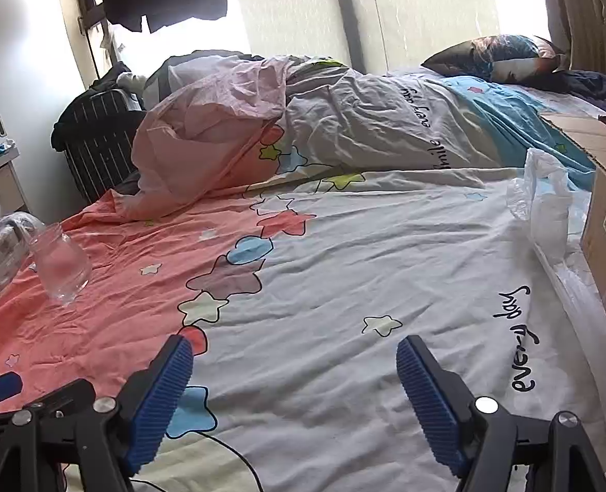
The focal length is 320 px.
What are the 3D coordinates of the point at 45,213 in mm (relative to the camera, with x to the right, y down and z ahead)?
(-817, -114, 760)

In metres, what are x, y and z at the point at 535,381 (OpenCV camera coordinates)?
(0.174, 0.098, 0.173)

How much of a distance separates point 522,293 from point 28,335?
2.054 feet

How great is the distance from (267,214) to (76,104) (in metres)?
0.836

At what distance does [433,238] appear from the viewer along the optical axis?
0.344 meters

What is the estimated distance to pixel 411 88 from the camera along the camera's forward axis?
0.548 metres

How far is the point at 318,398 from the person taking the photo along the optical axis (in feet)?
0.690

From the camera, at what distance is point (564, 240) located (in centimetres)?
26.7

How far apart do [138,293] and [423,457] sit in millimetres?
353

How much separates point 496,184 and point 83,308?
64.8 centimetres

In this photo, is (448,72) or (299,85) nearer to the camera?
(299,85)

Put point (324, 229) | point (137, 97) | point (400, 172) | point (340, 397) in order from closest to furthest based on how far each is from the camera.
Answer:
1. point (340, 397)
2. point (324, 229)
3. point (400, 172)
4. point (137, 97)

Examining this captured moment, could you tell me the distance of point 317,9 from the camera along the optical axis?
1.073 metres

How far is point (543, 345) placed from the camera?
0.643 ft

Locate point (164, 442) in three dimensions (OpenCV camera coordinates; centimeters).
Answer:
(-10.7, 15.2, 19.5)

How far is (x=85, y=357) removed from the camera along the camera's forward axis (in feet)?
0.908

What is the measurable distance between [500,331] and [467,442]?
0.198 meters

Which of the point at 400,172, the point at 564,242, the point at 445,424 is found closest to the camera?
the point at 445,424

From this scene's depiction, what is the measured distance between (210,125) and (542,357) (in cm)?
60.0

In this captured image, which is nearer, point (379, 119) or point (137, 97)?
point (379, 119)

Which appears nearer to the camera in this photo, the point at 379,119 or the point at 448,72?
the point at 379,119

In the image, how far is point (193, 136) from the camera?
54.9cm

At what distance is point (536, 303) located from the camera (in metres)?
0.230
